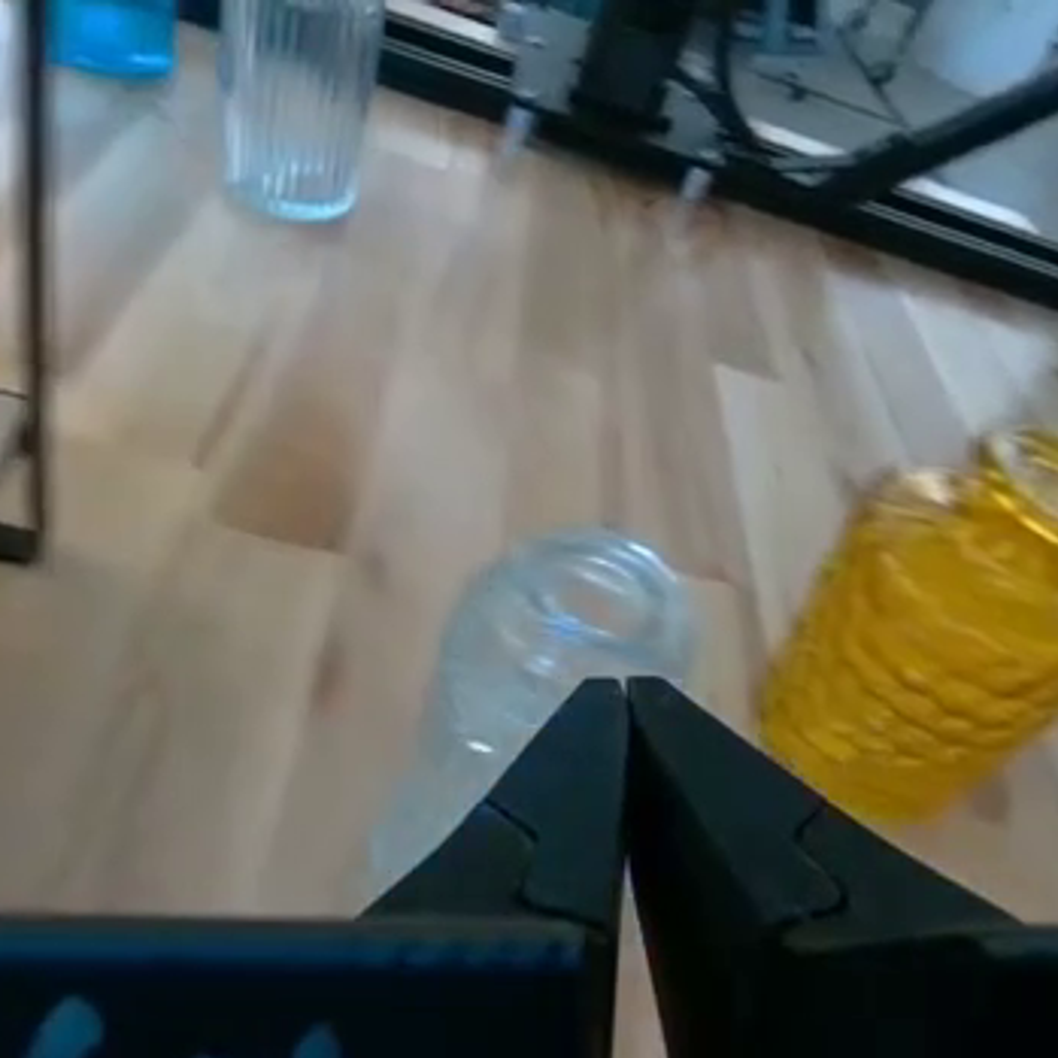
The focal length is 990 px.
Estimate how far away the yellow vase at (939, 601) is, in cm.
23.3
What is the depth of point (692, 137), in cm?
57.3
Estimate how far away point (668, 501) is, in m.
0.346
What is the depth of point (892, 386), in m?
0.470
